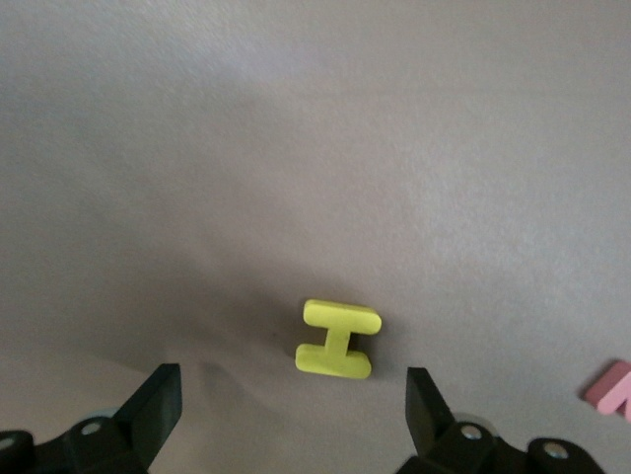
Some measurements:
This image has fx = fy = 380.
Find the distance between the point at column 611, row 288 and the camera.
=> Roughly 0.163 metres.
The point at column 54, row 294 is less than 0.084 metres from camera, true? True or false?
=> False
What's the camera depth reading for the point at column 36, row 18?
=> Roughly 0.137 metres from the viewpoint.
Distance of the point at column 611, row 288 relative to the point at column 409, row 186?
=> Close to 0.100 metres.
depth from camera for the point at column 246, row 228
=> Depth: 0.153 metres.
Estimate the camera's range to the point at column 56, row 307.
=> The point at column 56, row 307 sits about 0.156 metres away.
